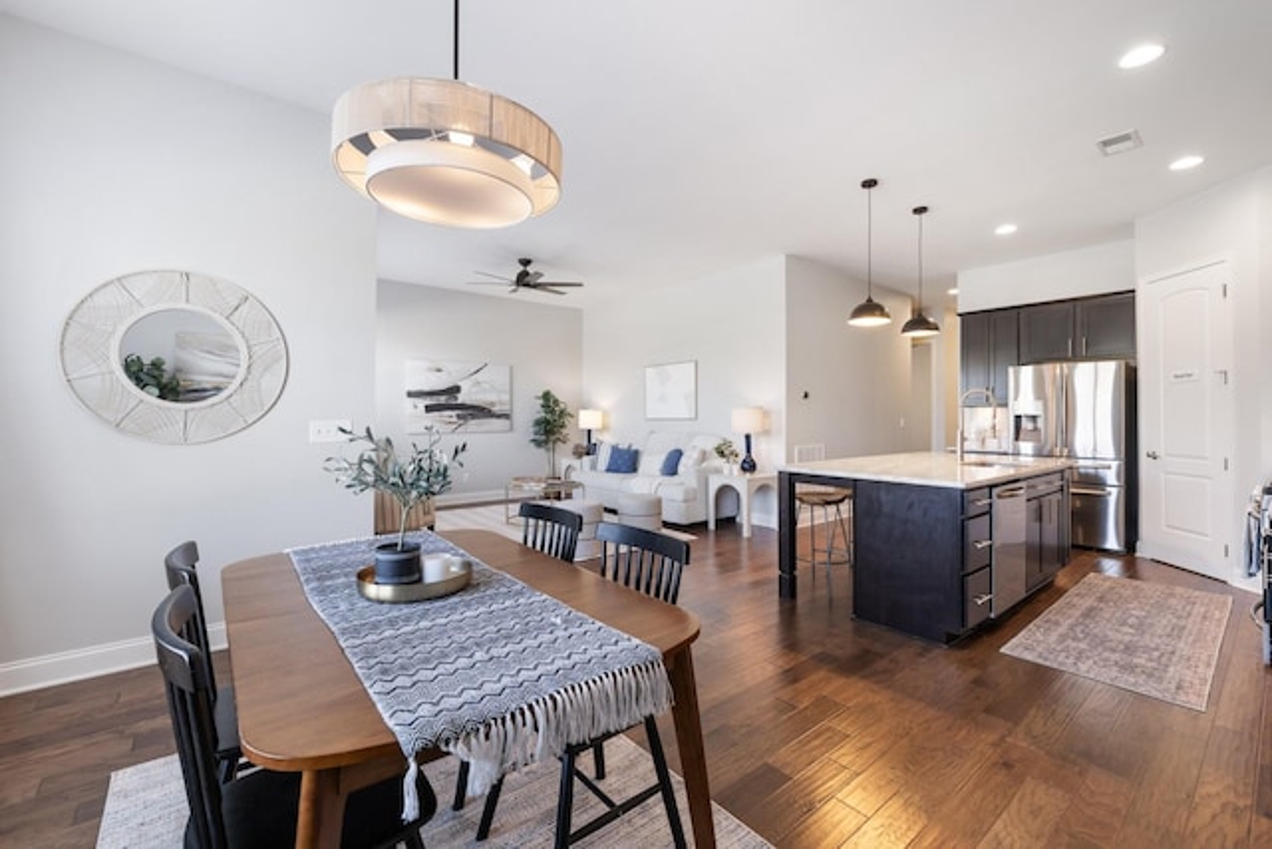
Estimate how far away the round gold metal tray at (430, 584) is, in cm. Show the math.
Endpoints: (358, 591), (472, 569)
Physical span: about 33.4 cm
Span in pixels = sqrt((472 - 358)^2 + (591 - 569)^2) = 116 px
Focal length: about 540 px
Depth = focal length * physical span / span in pixels = 540 * 33.4 / 116 = 155.5 cm
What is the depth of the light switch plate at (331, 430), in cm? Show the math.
Endpoints: (309, 430), (352, 429)
Physical span: about 25.4 cm
Span in pixels = sqrt((352 - 309)^2 + (430 - 429)^2) = 43 px
Depth = focal length * physical span / span in pixels = 540 * 25.4 / 43 = 319.0 cm
